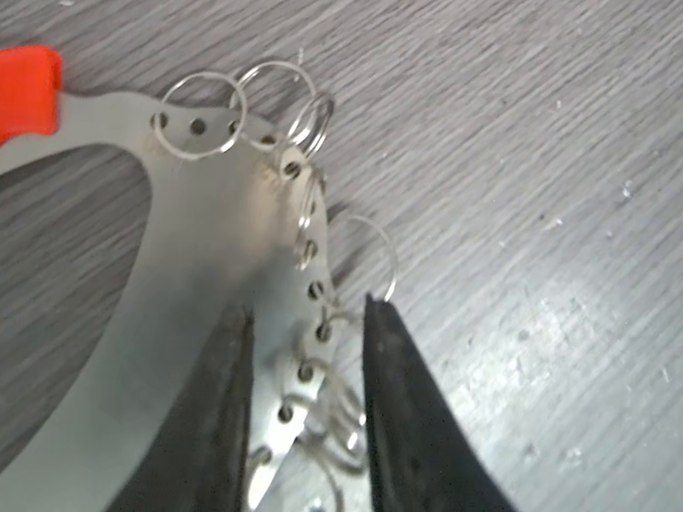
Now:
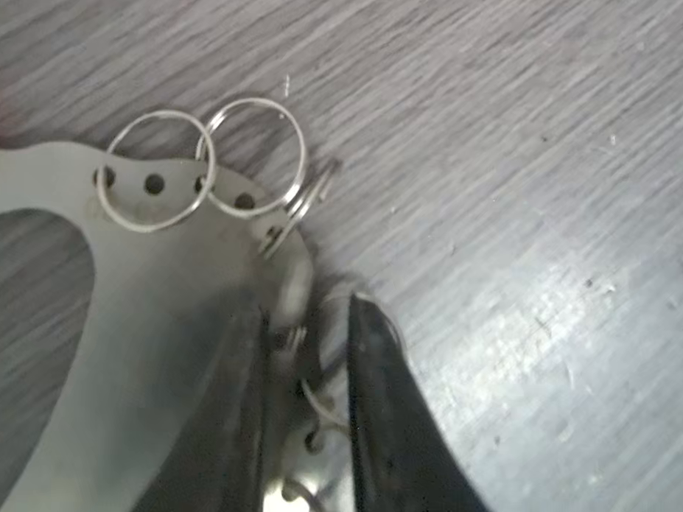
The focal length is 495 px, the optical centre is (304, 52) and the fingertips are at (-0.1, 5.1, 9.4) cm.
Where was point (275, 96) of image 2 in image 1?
[292, 62]
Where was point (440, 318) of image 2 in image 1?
[423, 242]
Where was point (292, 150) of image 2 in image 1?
[305, 105]
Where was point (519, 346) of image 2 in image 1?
[486, 266]
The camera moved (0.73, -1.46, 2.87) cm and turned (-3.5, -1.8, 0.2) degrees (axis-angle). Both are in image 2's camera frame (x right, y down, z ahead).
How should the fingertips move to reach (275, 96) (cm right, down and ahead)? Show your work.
In image 1: (292, 62)
Lens distortion: small
Without the rotation = (292, 62) rotated by (3.5, 1.8, -0.2) degrees = (308, 32)
Parallax in y = 32 - 96 = -64 px
Pixels from centre = 32 - 52 = -20 px
Depth = (focal length × move down - pixels from centre × move ahead) / parallax = (495 × (-1.46) - (-20) × 2.87) / (-64) = (-722.7 - (-57.4)) / (-64) = -665.3 / (-64) = 10.4 cm
Right of the camera = (x - centre x) × depth / focal length = (275 - 304) × 10.4 / 495 = -0.6 cm
Down from the camera = (y - centre y) × depth / focal length = (96 - 52) × 10.4 / 495 = 0.9 cm
Offset = (right, down, depth) - fingertips = (-0.6, 0.9, 10.4) - (-0.1, 5.1, 9.4) = (-0.5, -4.2, 1.0) cm
Would the fingertips close on that exact spot? no
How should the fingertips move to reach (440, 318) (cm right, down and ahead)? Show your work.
In image 1: (423, 242)
Lens distortion: small
Without the rotation = (423, 242) rotated by (3.5, 1.8, -0.2) degrees = (437, 209)
Parallax in y = 209 - 318 = -109 px
Pixels from centre = 209 - 52 = 157 px
Depth = (focal length × move down - pixels from centre × move ahead) / parallax = (495 × (-1.46) - 157 × 2.87) / (-109) = (-722.7 - 450.59) / (-109) = -1173.29 / (-109) = 10.8 cm
Right of the camera ≈ 3.0 cm
Down from the camera ≈ 5.5 cm
Offset = (right, down, depth) - fingertips = (3.0, 5.5, 10.8) - (-0.1, 5.1, 9.4) = (3.1, 0.4, 1.4) cm
Would the fingertips close on that exact spot? maybe
